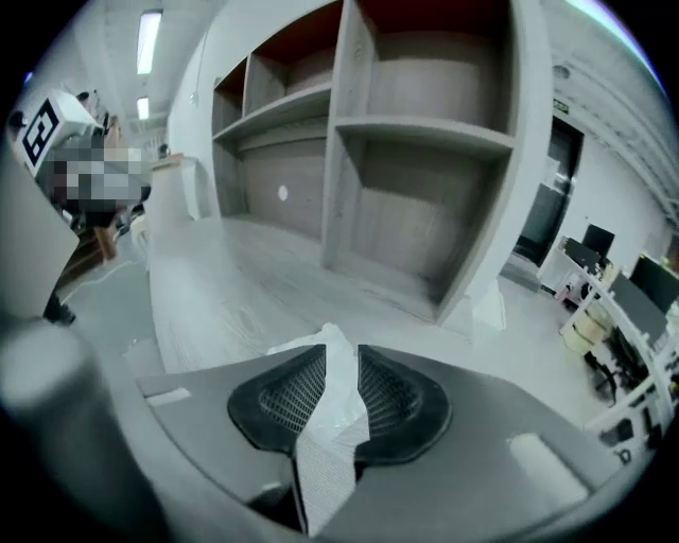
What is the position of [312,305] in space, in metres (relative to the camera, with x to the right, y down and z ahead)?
(-0.048, 0.062, 0.254)

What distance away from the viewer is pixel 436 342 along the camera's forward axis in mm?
210

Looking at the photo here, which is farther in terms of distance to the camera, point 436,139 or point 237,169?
point 237,169

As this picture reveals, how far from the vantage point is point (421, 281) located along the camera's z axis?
13.28 inches

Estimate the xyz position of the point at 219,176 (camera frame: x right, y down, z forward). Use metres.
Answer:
(-0.516, -0.384, 0.518)

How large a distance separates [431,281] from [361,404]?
11.55 inches

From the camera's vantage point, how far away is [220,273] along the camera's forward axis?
0.968 ft

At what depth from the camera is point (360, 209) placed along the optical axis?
0.37m

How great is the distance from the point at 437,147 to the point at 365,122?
0.15 metres

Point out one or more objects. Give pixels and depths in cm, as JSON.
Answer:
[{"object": "wad", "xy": [343, 392], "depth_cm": 14.9}]

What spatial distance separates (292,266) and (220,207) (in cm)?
56.1

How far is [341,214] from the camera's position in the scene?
313 millimetres

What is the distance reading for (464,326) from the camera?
0.778 ft

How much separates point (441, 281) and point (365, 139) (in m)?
0.34

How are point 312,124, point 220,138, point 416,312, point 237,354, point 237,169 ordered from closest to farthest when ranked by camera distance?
point 237,354 → point 416,312 → point 312,124 → point 220,138 → point 237,169

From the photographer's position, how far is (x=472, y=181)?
217mm

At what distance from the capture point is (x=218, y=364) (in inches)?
5.90

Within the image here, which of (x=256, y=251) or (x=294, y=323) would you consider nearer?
(x=294, y=323)
